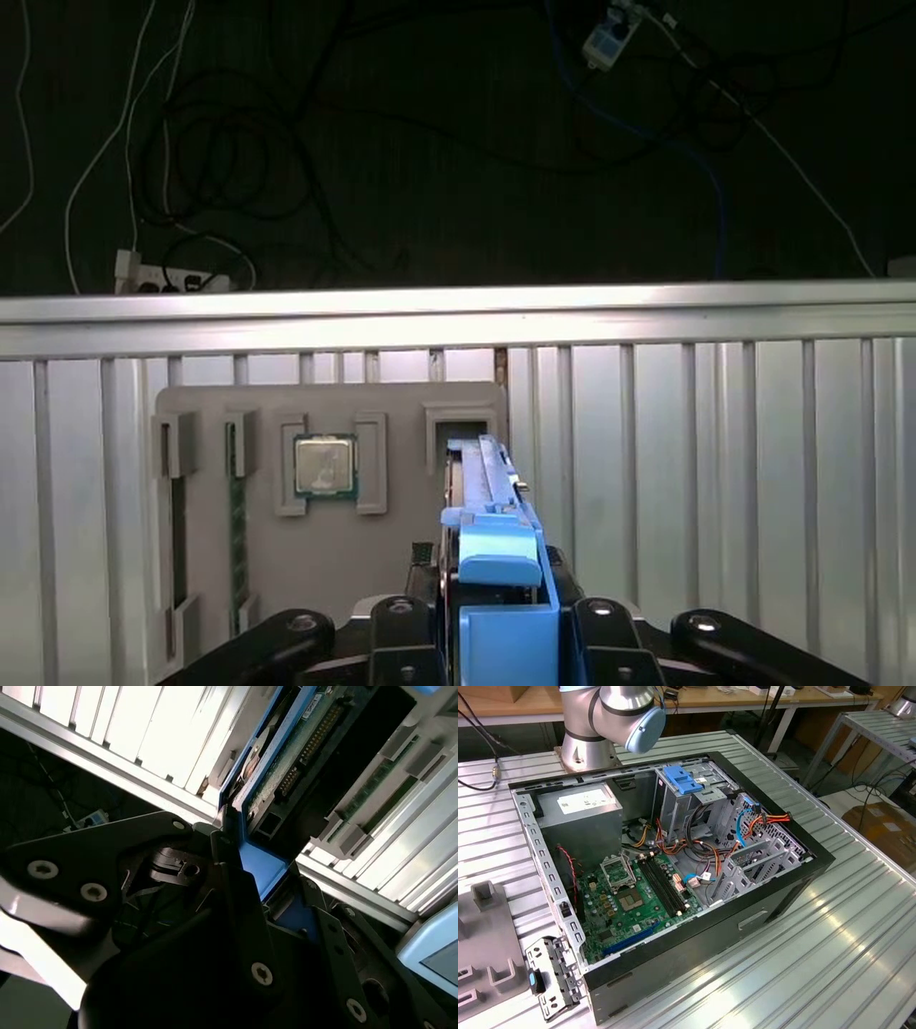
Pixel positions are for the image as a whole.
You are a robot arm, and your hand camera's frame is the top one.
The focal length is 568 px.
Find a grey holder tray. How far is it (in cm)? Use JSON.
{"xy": [403, 408], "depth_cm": 34.0}
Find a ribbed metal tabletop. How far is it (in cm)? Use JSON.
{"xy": [716, 474], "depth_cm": 36.2}
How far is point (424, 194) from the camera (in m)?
1.18
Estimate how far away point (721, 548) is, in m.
0.36
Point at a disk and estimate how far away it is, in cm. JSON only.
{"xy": [487, 488], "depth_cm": 17.1}
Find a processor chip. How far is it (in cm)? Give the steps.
Pixel: (325, 466)
Opposite edges: (324, 435), (326, 498)
Size in pixels = sqrt((326 - 324)^2 + (498 - 435)^2) = 63 px
Physical size ≈ 3.7 cm
Depth = focal length * physical size / size in pixels = 568 * 3.7 / 63 = 33.4 cm
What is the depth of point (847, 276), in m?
1.24
